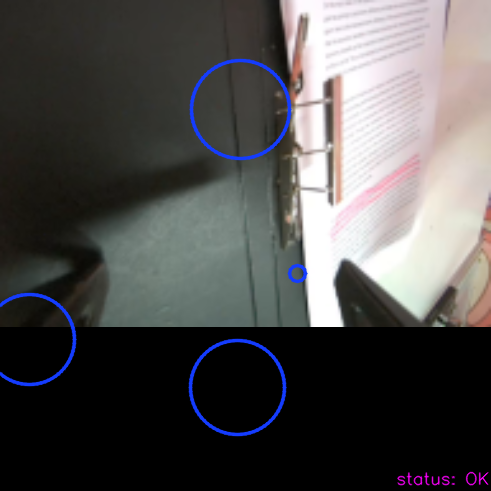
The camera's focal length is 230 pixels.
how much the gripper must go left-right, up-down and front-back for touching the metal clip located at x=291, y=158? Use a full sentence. In gripper coordinates, the offset from the fingertips to the metal clip located at x=291, y=158 is 4.8 centimetres to the right, 1.9 centimetres up and 6.1 centimetres forward.
